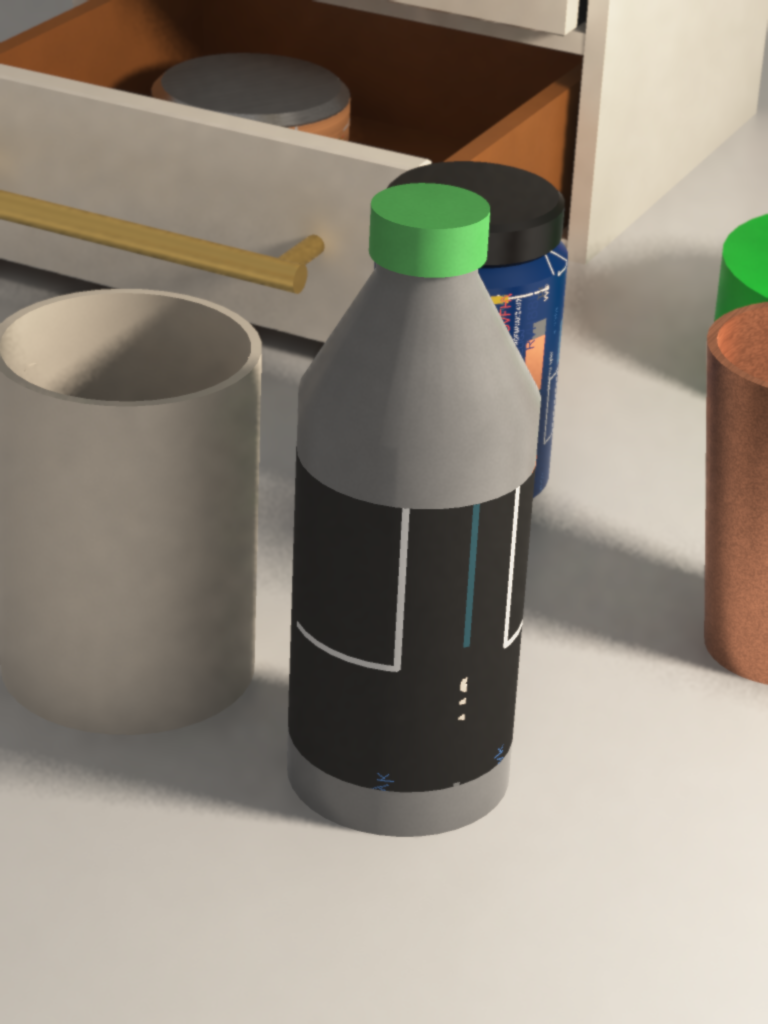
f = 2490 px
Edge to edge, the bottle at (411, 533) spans 62 mm.
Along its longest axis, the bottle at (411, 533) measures 179 mm.
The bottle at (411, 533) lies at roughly 635 mm from the camera.
